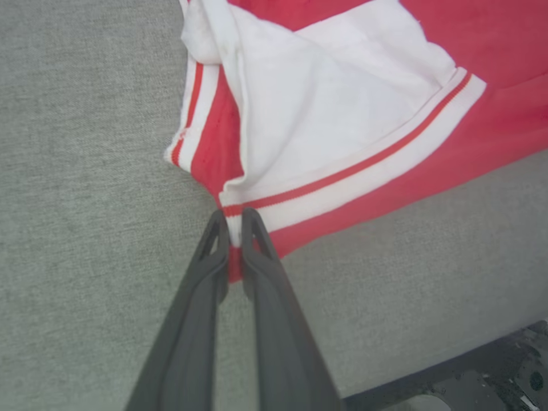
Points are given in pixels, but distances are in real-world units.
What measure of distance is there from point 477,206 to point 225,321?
16.1cm

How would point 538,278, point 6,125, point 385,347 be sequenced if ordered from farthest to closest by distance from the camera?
point 538,278 → point 385,347 → point 6,125

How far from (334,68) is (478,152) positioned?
0.320 feet

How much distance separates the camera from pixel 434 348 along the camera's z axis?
0.565 feet

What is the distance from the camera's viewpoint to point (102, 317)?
125 millimetres

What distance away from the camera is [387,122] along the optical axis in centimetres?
15.1

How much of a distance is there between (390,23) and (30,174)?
0.677ft

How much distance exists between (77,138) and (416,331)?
0.209 m

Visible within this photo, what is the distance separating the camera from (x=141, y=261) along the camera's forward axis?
13.0 centimetres

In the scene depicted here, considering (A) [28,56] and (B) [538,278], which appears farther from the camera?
(B) [538,278]

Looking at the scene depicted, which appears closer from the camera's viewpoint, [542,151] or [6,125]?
[6,125]

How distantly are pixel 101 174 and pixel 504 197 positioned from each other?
23.2 centimetres

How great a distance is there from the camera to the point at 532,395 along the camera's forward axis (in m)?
0.411

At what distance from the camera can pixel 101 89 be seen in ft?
0.434

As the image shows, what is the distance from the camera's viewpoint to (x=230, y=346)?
0.461ft

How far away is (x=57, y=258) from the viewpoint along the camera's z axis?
121 millimetres

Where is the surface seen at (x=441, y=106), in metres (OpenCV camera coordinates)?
(0.093, -0.056, 0.162)

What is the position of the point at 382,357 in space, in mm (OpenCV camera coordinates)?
(60, 84, 163)

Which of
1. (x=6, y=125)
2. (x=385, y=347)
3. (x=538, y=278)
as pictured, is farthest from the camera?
(x=538, y=278)

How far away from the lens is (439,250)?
168 mm

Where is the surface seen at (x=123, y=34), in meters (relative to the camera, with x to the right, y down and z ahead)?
(-0.081, -0.092, 0.139)

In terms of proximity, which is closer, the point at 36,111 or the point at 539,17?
the point at 36,111
